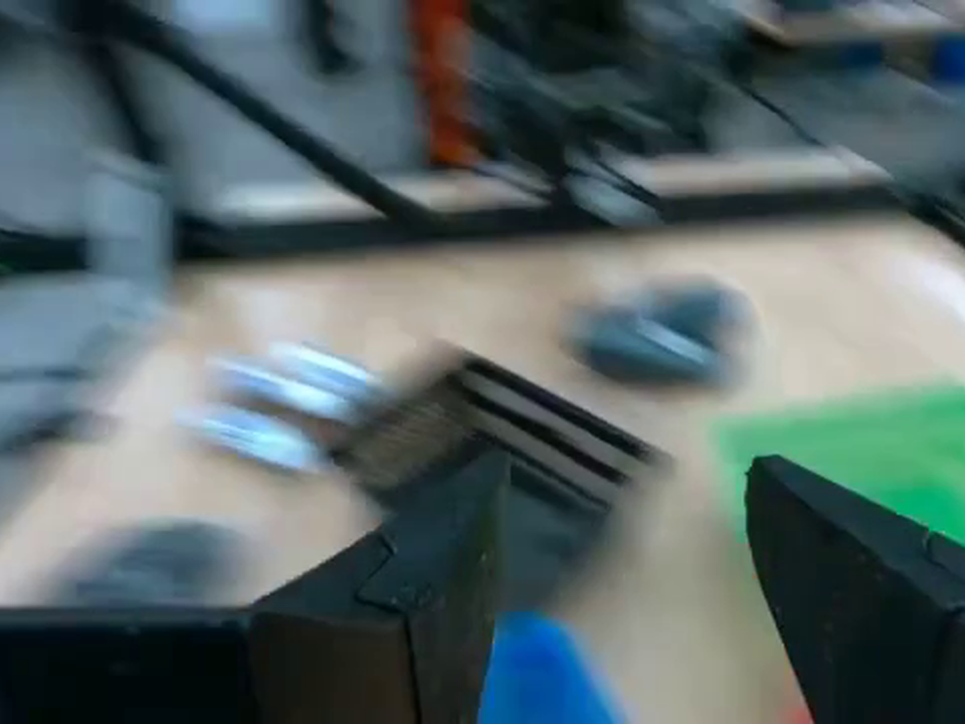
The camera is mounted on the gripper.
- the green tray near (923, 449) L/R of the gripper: Right.
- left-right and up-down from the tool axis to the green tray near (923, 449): 184 millimeters to the right, then 109 millimeters down.
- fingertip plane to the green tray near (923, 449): 215 millimeters.
